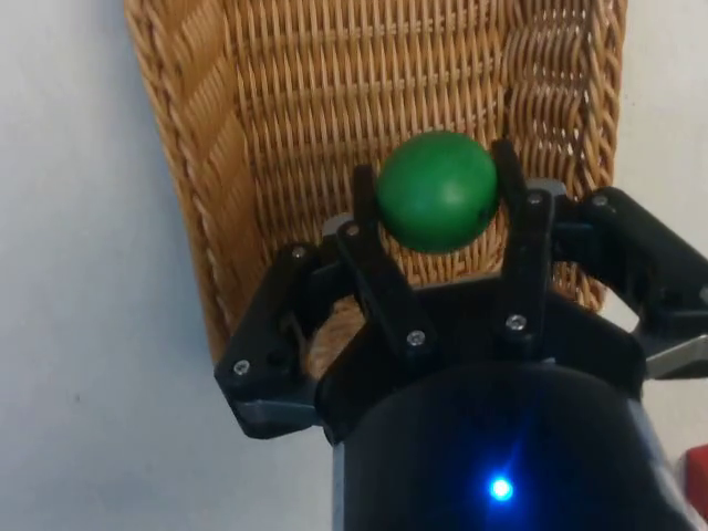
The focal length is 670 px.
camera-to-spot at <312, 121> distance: 31.9 cm
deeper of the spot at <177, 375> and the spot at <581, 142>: The spot at <177, 375>
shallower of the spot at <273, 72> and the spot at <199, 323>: The spot at <273, 72>
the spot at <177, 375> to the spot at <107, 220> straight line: 10.2 cm
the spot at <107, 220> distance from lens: 34.4 cm
